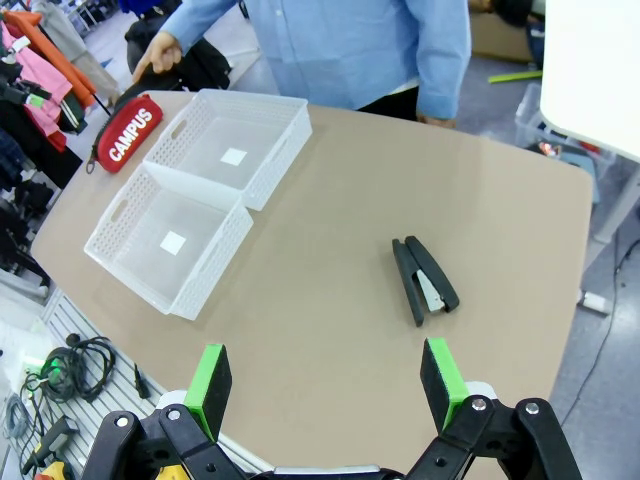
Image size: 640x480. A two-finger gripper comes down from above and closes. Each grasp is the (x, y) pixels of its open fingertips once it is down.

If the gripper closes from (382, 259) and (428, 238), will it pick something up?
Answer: No

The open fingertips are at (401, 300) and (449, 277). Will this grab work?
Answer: Yes

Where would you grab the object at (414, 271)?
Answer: [[396, 288], [448, 271]]

